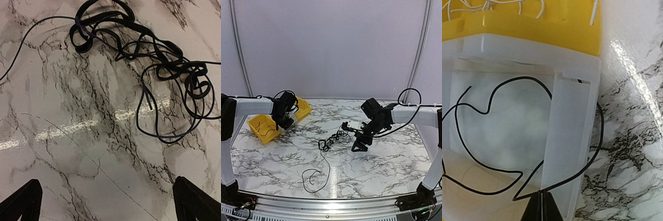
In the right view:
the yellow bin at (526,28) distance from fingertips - 9.1 centimeters
